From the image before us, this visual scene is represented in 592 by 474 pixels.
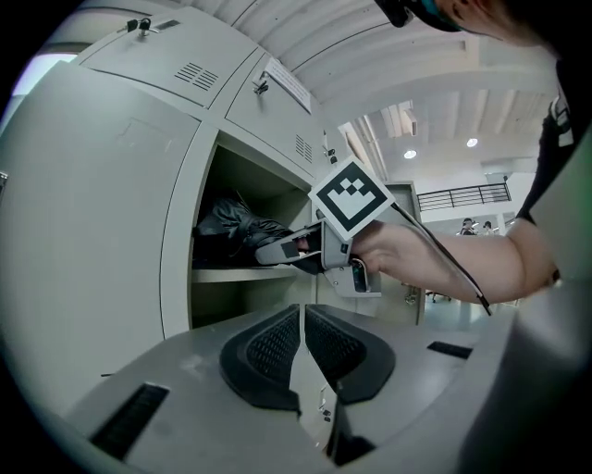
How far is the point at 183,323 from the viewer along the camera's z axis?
0.115 meters

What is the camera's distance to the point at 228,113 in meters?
0.174

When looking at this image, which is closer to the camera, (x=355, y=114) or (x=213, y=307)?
(x=213, y=307)

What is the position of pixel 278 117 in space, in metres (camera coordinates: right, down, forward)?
(-0.045, -0.283, 0.269)

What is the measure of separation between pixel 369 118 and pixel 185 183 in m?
5.293

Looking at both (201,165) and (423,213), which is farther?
(423,213)

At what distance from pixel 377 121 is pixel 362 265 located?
5469 mm

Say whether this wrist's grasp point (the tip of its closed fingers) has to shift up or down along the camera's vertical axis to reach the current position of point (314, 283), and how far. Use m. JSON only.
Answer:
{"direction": "down", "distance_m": 0.054}

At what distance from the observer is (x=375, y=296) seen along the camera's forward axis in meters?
0.159

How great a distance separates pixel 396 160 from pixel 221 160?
6880 mm

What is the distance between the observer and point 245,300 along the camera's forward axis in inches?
20.19

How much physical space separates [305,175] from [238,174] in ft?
0.523

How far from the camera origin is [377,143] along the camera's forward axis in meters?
4.046

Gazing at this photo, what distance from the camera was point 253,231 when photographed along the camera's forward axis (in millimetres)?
211

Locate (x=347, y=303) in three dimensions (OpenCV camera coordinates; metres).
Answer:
(0.110, 0.148, 0.284)

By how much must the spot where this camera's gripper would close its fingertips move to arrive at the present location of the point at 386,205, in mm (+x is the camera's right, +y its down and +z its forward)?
(76, -83, 8)

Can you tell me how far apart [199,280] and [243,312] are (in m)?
0.424

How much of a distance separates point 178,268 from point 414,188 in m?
0.455

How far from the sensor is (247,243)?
0.694 ft

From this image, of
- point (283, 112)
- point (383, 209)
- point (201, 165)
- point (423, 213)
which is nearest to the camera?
point (383, 209)

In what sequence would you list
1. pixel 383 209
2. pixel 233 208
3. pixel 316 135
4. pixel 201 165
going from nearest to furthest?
pixel 383 209
pixel 201 165
pixel 233 208
pixel 316 135

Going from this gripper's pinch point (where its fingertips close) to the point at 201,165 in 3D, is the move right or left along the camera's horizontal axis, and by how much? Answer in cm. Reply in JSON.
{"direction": "left", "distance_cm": 13.3}

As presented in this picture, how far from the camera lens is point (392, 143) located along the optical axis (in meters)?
4.068

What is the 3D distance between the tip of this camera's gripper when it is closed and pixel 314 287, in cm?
20.7

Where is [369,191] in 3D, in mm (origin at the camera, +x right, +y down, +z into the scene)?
(69, -44, 122)

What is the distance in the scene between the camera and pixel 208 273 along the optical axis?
0.614 feet

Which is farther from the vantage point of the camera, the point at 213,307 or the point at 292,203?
the point at 213,307
